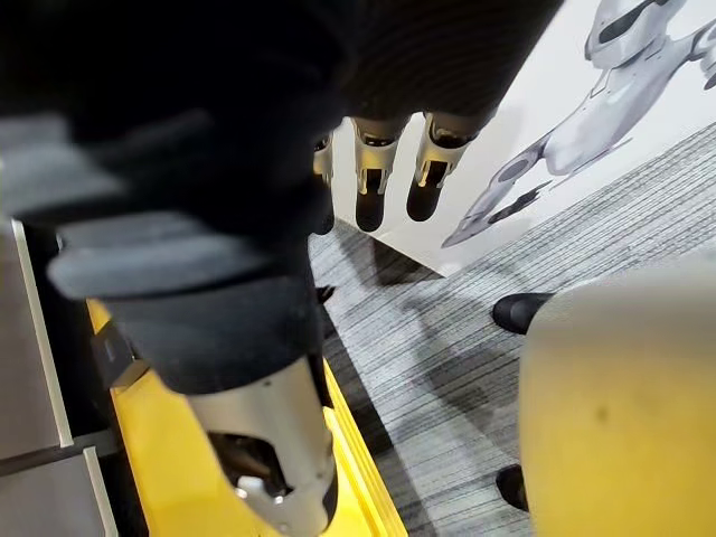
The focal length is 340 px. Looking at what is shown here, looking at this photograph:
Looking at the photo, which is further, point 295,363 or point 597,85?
point 597,85

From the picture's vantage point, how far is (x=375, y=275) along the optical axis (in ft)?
2.217

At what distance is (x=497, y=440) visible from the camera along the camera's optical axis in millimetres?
546

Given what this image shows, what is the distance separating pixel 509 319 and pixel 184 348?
1.681ft

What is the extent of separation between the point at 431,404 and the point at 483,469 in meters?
0.125

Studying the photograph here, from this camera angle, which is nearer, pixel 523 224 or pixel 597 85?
pixel 597 85

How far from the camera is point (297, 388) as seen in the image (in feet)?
0.293

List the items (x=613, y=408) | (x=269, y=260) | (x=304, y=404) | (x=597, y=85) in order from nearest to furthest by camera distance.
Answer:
(x=269, y=260)
(x=304, y=404)
(x=613, y=408)
(x=597, y=85)

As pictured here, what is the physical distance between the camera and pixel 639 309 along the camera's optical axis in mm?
132

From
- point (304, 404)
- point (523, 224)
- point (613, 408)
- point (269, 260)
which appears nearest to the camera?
point (269, 260)

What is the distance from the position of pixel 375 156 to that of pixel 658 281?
125mm

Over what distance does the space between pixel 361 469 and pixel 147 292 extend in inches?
20.05

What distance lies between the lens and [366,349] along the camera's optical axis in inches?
26.57

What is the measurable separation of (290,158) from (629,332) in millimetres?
145

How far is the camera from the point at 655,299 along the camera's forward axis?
130 mm

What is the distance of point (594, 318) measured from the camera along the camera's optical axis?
0.148m

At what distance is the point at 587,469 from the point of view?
0.132m

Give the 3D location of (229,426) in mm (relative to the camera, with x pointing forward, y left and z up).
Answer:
(88, 31, -38)

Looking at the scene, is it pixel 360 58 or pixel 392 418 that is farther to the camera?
pixel 392 418

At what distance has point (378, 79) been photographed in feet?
0.250

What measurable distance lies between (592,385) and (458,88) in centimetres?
12.7

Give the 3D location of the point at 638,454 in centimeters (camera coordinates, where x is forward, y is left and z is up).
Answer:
(11.6, -10.1, -6.1)

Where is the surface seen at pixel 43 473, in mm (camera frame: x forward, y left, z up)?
(714, 661, -419)
